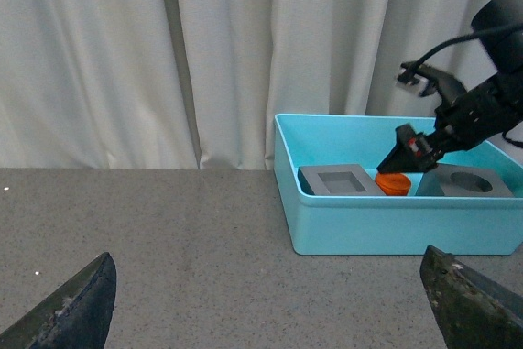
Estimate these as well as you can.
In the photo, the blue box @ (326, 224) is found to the right of the gripper.
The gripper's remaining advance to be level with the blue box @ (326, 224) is 0.287 metres.
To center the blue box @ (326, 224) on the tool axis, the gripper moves 0.108 metres to the right and 0.187 metres down.
